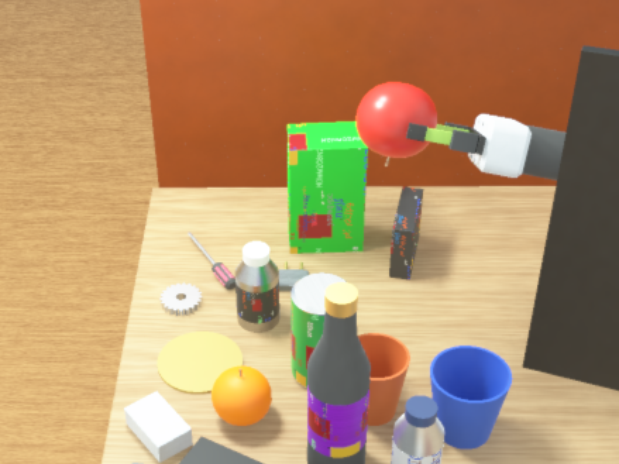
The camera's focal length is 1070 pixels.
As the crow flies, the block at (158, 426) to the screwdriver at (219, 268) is 0.28 m.
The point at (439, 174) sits 1.63 m from the camera.
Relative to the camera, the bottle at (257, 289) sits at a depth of 1.22 m.
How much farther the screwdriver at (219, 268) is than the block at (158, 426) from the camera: 0.22 m.
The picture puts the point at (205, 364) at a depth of 1.22 m.
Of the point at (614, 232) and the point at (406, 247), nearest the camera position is the point at (614, 232).
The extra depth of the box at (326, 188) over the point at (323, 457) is 0.25 m.
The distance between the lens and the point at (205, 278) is 1.34 m.
